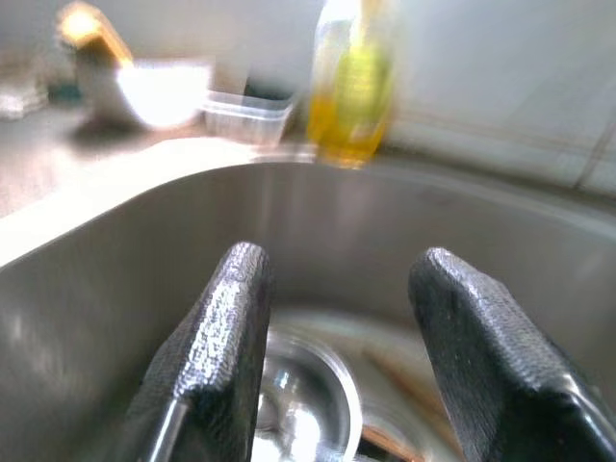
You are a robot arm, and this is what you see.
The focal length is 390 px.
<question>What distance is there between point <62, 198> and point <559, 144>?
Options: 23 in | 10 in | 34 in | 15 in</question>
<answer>15 in</answer>
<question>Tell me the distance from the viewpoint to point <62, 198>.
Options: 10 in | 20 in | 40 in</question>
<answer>10 in</answer>
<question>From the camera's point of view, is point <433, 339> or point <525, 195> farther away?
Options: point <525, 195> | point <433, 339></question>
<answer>point <525, 195></answer>
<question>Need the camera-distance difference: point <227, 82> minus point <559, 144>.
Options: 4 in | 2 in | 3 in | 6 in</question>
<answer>3 in</answer>
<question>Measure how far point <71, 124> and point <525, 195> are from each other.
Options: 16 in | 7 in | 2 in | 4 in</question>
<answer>16 in</answer>
